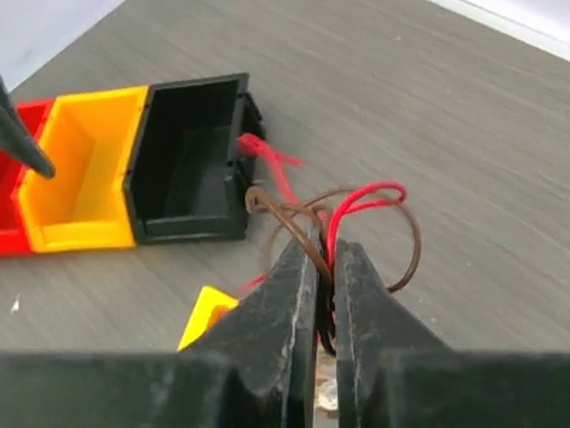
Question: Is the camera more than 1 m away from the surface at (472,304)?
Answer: no

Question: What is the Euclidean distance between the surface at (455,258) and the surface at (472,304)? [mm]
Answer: 48

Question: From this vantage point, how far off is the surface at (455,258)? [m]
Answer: 0.574

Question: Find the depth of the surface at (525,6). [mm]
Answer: 687

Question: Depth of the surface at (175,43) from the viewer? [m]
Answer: 0.863

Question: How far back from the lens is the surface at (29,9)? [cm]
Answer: 93.6

